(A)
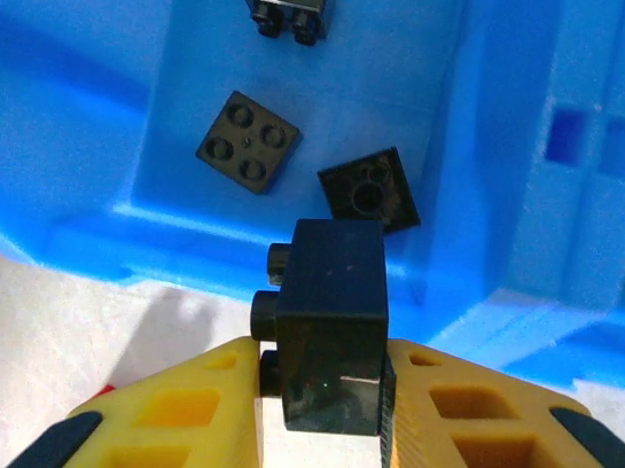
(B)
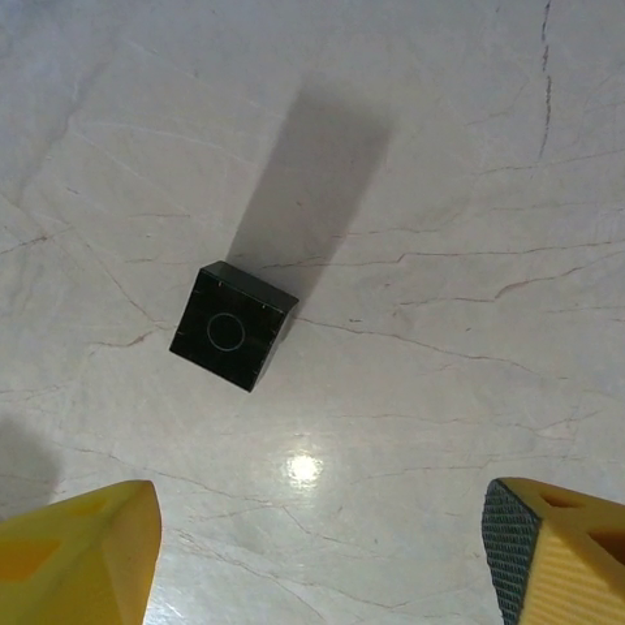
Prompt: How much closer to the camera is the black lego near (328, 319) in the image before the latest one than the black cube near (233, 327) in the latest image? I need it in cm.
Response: 9 centimetres

